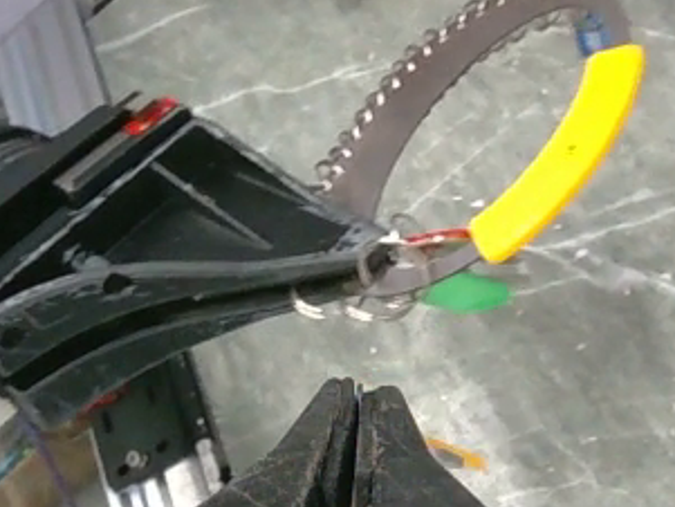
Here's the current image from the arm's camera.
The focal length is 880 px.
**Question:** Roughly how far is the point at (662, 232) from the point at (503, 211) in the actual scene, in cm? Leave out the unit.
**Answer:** 21.9

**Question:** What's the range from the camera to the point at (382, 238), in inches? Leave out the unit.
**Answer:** 10.5

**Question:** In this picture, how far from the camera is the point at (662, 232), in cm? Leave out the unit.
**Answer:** 43.6

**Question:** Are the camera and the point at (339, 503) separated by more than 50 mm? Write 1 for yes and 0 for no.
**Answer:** 1

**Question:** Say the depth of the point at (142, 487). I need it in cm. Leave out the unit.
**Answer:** 56.7

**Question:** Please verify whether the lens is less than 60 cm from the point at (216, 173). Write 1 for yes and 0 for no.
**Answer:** 1

